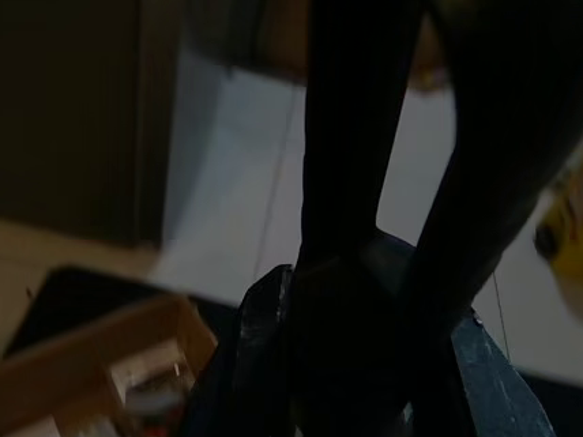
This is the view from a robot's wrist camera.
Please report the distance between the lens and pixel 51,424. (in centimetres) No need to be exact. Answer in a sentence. Pixel 51,424 has a depth from the camera of 68 cm.
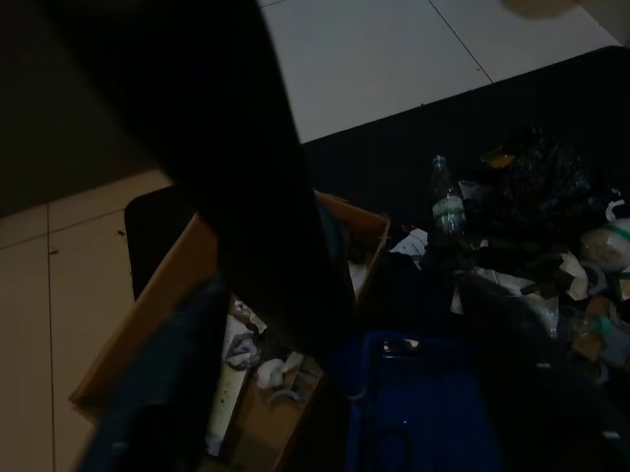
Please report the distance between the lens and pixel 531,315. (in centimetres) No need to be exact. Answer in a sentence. Pixel 531,315 has a depth from the camera of 8 cm.
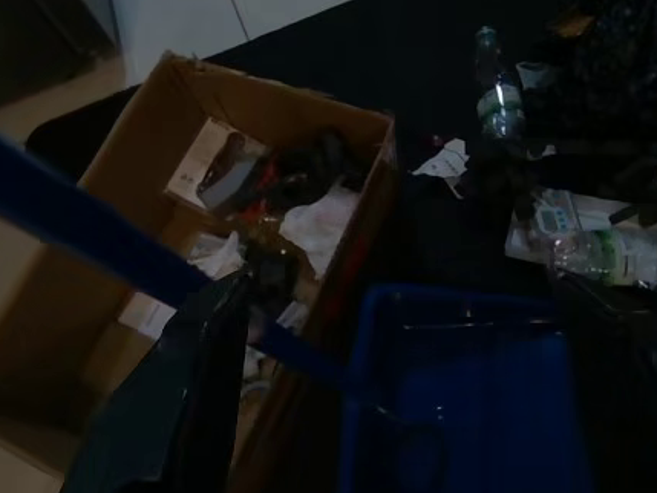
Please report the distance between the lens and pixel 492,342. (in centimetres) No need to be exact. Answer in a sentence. Pixel 492,342 has a depth from the camera of 58 cm.
